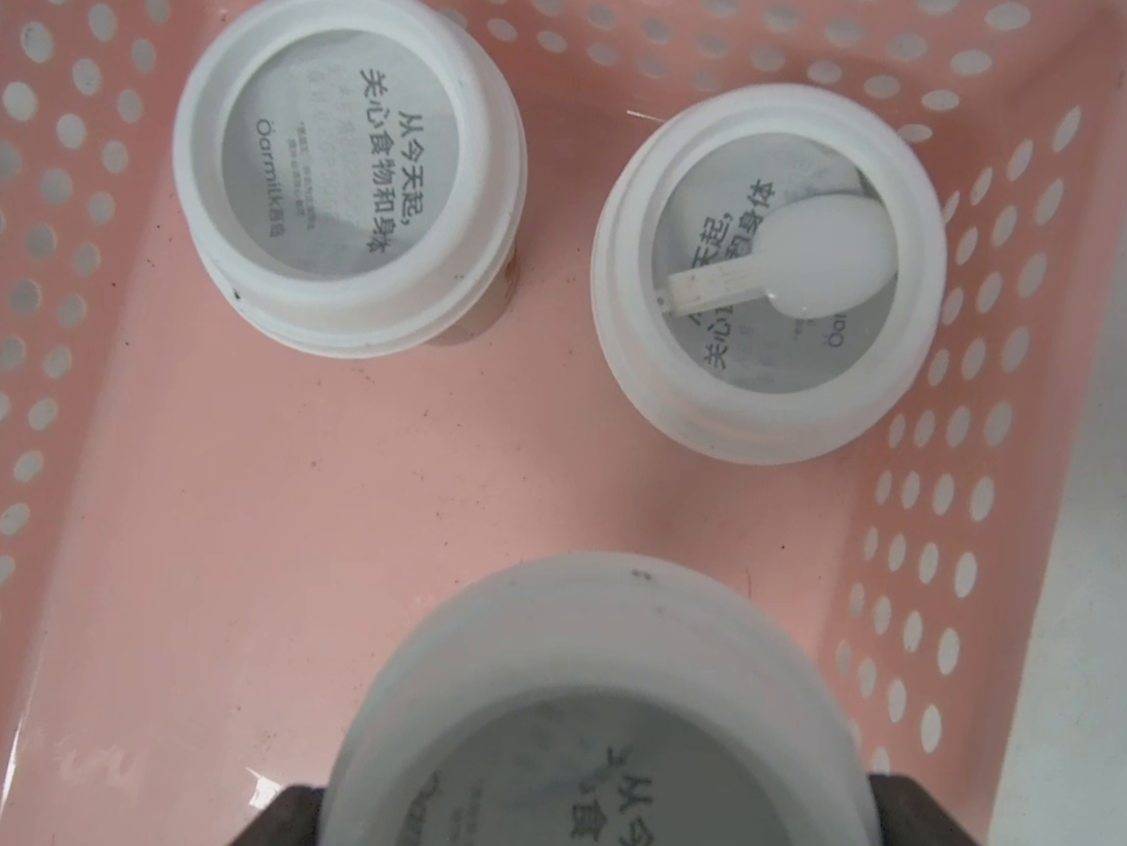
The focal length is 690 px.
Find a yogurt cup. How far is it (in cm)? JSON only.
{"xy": [346, 145], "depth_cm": 14.4}
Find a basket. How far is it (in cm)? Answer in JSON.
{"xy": [91, 533], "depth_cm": 21.9}
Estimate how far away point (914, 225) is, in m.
0.14
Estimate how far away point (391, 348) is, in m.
0.15
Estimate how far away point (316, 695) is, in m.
0.21
